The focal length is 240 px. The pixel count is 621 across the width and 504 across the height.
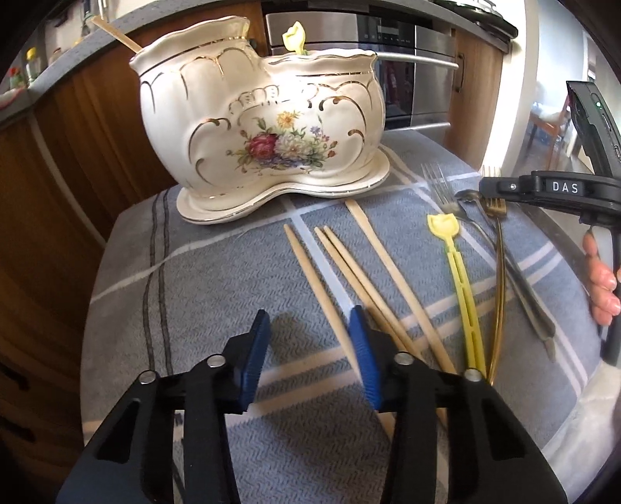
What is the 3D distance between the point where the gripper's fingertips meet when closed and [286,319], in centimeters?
1.4

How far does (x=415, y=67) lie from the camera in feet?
1.453

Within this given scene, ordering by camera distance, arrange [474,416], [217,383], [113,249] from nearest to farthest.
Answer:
[474,416], [217,383], [113,249]

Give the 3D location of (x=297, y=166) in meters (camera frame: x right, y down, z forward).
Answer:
(-0.010, -0.063, 0.159)

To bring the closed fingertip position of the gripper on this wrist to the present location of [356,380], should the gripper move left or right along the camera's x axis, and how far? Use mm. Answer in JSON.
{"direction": "right", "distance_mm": 23}

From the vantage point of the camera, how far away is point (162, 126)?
0.106 meters

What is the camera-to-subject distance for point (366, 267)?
151 mm

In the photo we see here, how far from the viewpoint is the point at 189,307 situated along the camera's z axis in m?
0.141

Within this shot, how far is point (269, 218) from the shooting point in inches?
7.42

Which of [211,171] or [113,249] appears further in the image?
[113,249]

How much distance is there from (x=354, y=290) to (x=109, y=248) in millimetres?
250

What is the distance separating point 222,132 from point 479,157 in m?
1.241

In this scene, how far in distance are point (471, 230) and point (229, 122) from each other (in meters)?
0.191

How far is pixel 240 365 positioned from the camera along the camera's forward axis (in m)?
0.077

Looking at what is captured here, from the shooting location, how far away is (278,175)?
0.558 feet

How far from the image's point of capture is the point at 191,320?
0.444ft

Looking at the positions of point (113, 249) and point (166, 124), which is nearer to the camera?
point (166, 124)

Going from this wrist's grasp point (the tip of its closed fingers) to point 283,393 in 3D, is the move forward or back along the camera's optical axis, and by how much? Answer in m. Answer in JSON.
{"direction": "back", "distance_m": 0.025}

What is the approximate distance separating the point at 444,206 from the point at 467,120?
2.793 feet

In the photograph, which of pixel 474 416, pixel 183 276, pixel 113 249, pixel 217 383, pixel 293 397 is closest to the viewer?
pixel 474 416

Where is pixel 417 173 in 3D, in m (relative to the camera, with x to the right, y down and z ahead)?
(0.107, -0.083, 0.213)

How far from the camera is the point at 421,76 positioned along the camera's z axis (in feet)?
1.544

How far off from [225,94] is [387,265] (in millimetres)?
144

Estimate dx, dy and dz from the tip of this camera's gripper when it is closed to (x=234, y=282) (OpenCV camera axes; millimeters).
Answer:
(-50, -17, 21)

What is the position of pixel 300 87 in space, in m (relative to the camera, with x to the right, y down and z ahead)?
(-0.006, -0.097, 0.113)

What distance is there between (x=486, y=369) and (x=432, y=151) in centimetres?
24.9
